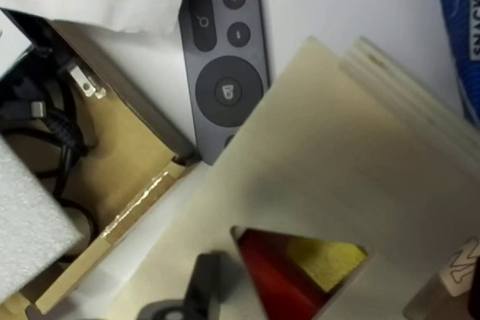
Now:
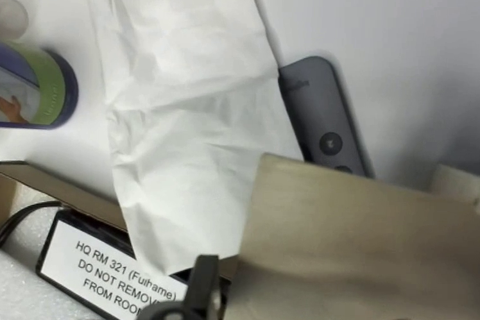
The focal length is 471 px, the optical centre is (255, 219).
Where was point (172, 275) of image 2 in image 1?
[3, 10]
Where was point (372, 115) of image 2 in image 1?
out of view
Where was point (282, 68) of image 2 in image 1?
out of view
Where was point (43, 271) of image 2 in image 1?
out of view
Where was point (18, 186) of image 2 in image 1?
out of view
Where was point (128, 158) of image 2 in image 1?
out of view
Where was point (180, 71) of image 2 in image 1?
out of view
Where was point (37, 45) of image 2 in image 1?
out of view
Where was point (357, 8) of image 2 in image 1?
out of view
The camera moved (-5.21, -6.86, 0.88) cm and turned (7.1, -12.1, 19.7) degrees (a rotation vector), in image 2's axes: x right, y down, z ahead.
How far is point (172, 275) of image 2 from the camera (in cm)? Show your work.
In image 1: (3, 10)
Lens distortion: small
Without the rotation = (3, 10) rotated by (-7.1, 12.1, -19.7) degrees = (86, 159)
Shift in y = 159 - 275 = -116 px
Pixels from centre = 159 - 219 = -60 px
Depth = (focal length * move down - pixels from centre * move ahead) / shift = (471 * (-6.86) - (-60) * 0.88) / (-116) = (-3231.06 - (-52.8)) / (-116) = -3178.26 / (-116) = 27.4 cm
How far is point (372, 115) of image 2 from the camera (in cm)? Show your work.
In image 1: out of view, so can't triangulate
Estimated depth: about 26.2 cm
